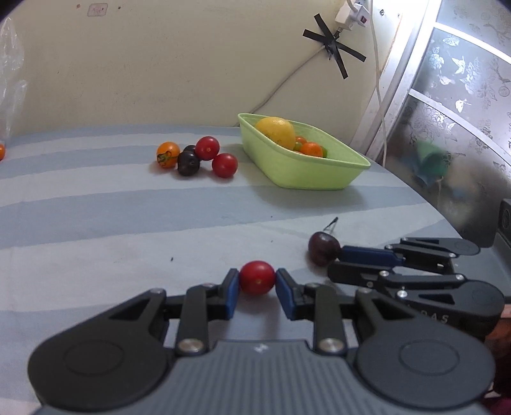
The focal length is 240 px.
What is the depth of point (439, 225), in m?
0.384
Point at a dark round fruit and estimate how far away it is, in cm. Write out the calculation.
Position in the image: (188, 162)
Endpoints: (188, 150), (188, 176)
Apparent size = 176 - 150 = 26 px
Physical size ≈ 2.8 cm
Depth = focal length * physical size / apparent size = 240 * 2.8 / 26 = 25.8 cm
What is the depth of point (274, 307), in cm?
15.8
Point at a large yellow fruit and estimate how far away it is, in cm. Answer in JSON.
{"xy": [277, 130], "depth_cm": 30.4}
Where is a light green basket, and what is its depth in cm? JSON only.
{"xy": [306, 172], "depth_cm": 27.4}
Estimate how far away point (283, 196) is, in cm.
27.7
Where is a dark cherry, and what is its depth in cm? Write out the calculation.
Position in the image: (323, 248)
Endpoints: (315, 265), (330, 234)
Apparent size = sqrt((330 - 315)^2 + (265 - 234)^2) = 34 px
Physical size ≈ 3.0 cm
Depth = focal length * physical size / apparent size = 240 * 3.0 / 34 = 21.2 cm
